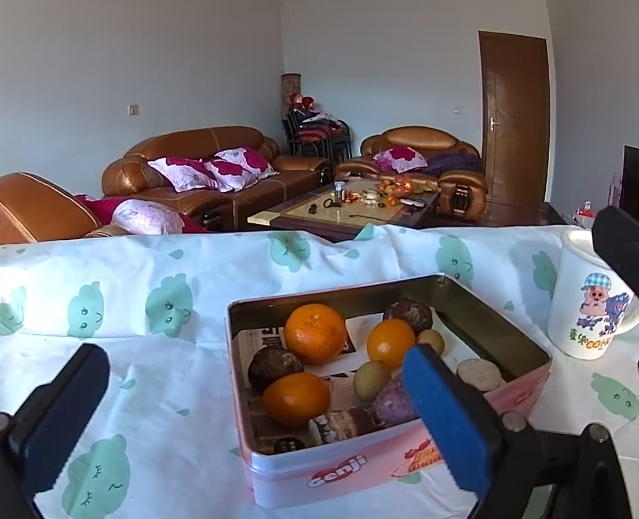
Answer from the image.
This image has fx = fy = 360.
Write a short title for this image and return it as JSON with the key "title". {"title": "Tin of Fruit and Vegetables on a Living Room Table"}
between the purple sweet potato at column 393, row 403 and the surface at column 500, row 196 which is further from camera the surface at column 500, row 196
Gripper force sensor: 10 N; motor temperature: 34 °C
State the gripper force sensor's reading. The gripper force sensor reads 10 N.
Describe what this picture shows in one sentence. Dark gripper jaws frame a pink tin of oranges and other produce on a white tablecloth with green cartoon prints, beside a cartoon mug, with brown leather sofas and a low table in the living room behind.
